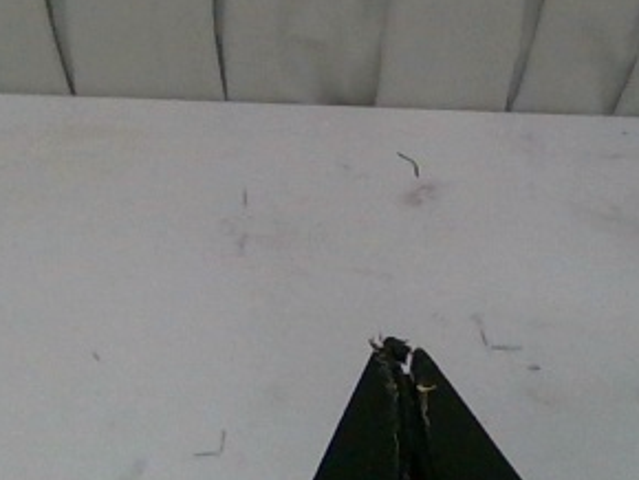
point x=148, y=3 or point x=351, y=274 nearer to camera point x=351, y=274
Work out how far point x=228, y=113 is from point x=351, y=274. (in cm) 21.5 centimetres
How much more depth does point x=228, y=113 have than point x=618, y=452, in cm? 25.5 centimetres
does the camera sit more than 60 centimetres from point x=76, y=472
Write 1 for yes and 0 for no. 0
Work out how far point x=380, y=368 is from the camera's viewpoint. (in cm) 9.4 centimetres
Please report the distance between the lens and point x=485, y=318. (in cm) 50.6 centimetres
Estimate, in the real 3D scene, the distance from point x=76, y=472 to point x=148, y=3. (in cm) 36.0 centimetres
